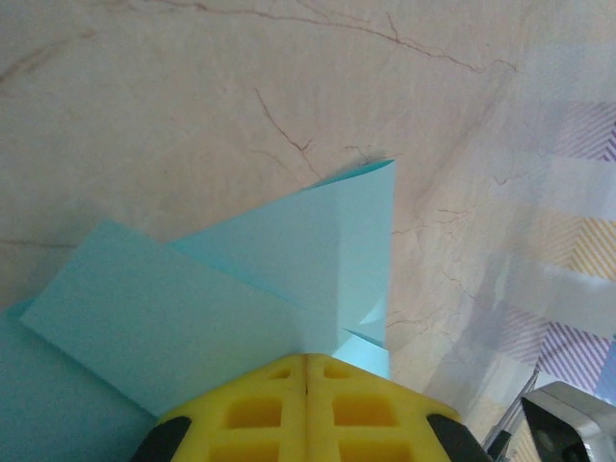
The range from the camera to pixel x=253, y=267 is seven centimetres.
Depth-wise, pixel x=528, y=192 exceeds pixel x=346, y=326 by thirteen centimetres.
Depth-wise, pixel x=577, y=200 exceeds pixel x=350, y=334 by thirty-three centimetres.
The camera's distance to pixel x=269, y=42 comes out to six centimetres.
